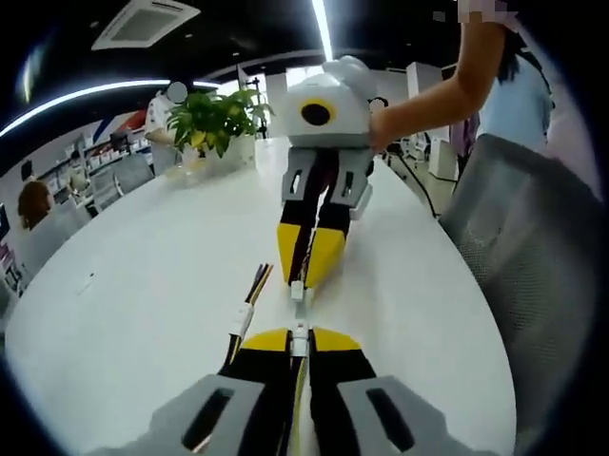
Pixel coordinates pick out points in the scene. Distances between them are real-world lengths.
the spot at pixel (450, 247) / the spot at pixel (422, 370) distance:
180 mm
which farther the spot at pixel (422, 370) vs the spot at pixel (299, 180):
the spot at pixel (299, 180)
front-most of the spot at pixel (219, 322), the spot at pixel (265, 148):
the spot at pixel (219, 322)
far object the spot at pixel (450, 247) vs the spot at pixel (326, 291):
the spot at pixel (450, 247)
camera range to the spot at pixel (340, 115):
134 mm
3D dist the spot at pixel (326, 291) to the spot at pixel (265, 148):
1099 mm
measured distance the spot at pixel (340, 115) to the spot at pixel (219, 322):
203 mm
